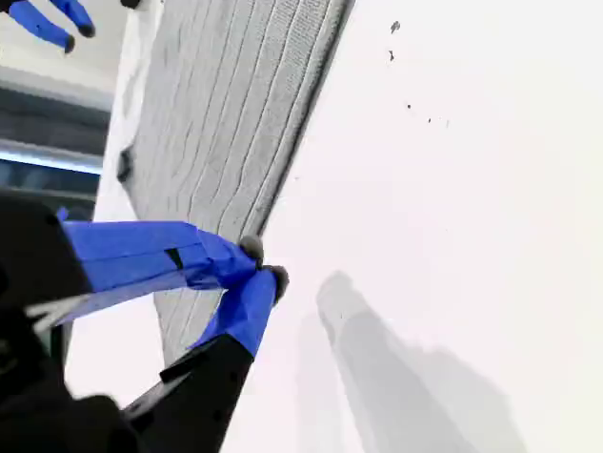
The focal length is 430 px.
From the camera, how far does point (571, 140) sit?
0.300 ft

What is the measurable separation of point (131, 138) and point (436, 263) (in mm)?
383

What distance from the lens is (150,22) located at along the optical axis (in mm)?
408

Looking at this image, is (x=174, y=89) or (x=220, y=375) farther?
(x=174, y=89)

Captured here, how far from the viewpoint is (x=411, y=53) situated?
132 mm

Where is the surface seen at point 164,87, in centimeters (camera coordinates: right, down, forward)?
(-11.1, -11.2, 35.0)

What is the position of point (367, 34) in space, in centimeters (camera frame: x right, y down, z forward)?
(2.3, -6.7, 15.0)

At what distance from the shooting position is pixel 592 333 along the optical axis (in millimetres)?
86

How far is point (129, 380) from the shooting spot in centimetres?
34.8

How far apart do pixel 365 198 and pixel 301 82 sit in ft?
0.221

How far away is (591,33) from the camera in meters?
0.089

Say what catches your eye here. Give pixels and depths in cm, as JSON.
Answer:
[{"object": "towel", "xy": [235, 103], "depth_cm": 23.0}]

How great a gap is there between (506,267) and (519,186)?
0.063ft

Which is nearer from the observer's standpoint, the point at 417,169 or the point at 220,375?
the point at 220,375

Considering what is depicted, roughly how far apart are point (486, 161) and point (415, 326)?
0.160ft

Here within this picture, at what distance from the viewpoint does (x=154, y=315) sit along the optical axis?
12.19 inches

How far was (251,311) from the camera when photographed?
0.373 ft

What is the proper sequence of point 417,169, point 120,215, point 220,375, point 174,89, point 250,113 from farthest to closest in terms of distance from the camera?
point 120,215, point 174,89, point 250,113, point 417,169, point 220,375
